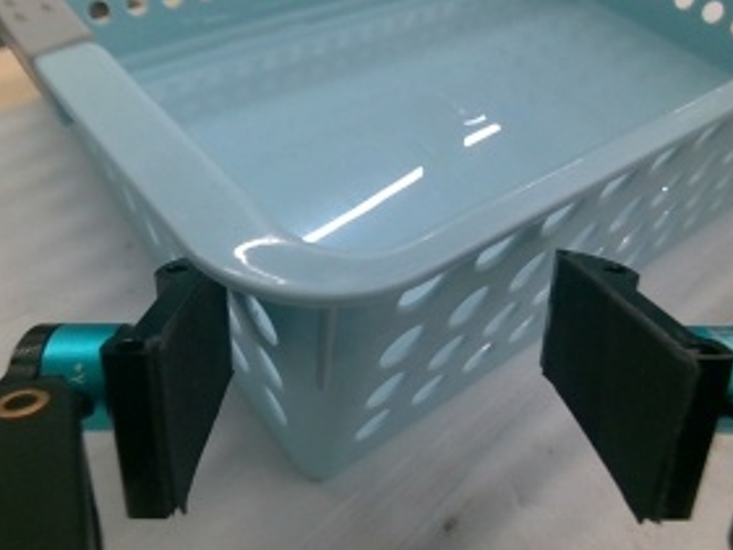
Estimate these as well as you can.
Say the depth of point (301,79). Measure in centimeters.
23.5 cm.
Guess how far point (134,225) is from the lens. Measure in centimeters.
16.8 cm.
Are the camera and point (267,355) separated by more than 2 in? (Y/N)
Y.
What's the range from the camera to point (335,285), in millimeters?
67 mm.
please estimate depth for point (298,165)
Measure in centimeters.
19.9 cm.
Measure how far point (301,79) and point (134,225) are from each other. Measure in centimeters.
10.3 cm.
